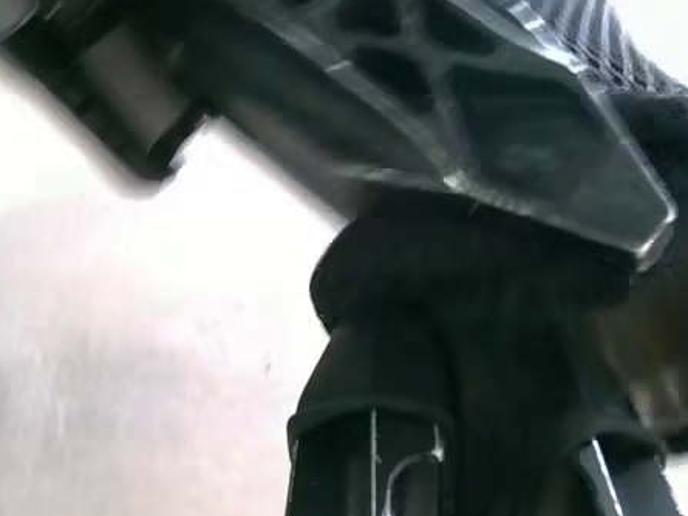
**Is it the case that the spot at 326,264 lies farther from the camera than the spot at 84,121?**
no

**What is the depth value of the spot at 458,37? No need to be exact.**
69 millimetres

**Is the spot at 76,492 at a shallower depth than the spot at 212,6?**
no

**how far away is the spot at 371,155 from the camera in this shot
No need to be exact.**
67 millimetres

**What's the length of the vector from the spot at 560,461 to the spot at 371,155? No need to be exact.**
36 millimetres

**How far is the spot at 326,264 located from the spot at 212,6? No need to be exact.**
36 millimetres

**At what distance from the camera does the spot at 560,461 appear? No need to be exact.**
59 millimetres

